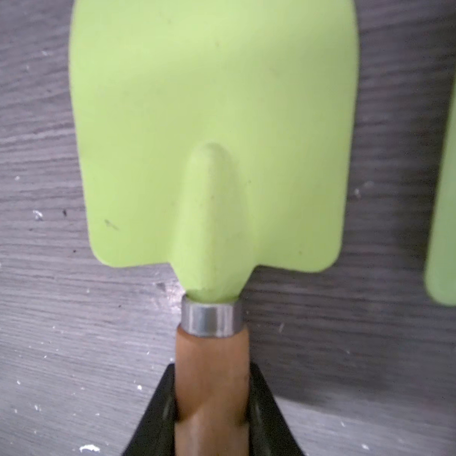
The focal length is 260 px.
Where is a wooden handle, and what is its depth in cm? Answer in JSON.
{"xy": [211, 360], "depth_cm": 7.1}
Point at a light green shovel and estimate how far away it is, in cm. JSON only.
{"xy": [214, 89], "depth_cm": 6.7}
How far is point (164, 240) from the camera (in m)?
0.077
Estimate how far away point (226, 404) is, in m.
0.071
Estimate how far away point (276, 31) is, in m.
0.061
